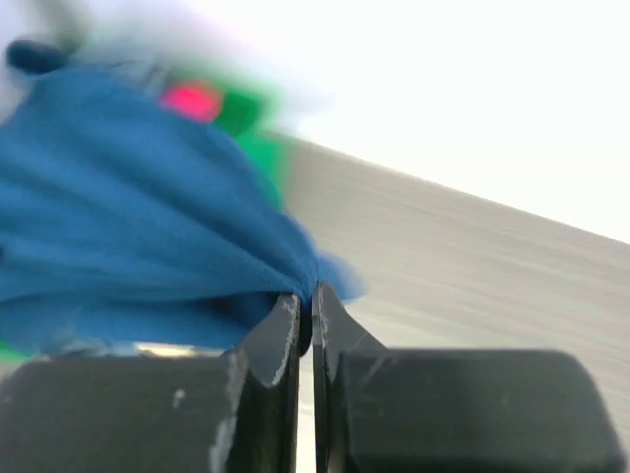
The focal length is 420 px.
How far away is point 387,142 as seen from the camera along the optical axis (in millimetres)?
537

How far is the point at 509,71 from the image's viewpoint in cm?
37.7

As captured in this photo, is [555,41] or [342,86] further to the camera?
[342,86]

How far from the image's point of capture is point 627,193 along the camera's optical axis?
1.571 ft

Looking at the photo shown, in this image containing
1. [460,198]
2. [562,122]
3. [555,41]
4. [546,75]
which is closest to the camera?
[555,41]

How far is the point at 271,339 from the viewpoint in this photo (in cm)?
8.9

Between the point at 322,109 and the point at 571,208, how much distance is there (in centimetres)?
35.2

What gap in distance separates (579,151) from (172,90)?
44.3cm

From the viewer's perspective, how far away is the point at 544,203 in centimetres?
54.9

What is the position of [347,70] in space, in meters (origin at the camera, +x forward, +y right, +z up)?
(0.442, 0.034, 0.178)

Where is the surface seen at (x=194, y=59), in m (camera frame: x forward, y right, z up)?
(0.508, -0.149, 0.218)

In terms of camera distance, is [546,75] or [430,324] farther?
[430,324]

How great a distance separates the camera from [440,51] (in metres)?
0.382

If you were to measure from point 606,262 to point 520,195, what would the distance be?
5.65 inches

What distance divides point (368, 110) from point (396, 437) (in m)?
0.492

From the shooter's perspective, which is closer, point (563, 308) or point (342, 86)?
point (342, 86)

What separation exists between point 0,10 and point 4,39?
27 millimetres

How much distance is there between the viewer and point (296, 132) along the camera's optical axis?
0.564 metres

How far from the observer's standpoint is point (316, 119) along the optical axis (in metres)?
0.540

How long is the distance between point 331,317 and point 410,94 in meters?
0.395

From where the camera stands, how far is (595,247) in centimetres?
54.5

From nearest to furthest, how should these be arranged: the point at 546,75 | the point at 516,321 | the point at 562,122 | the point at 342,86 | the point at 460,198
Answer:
the point at 546,75, the point at 562,122, the point at 342,86, the point at 516,321, the point at 460,198

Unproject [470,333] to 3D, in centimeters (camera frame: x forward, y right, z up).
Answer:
(49.7, 18.8, -11.8)
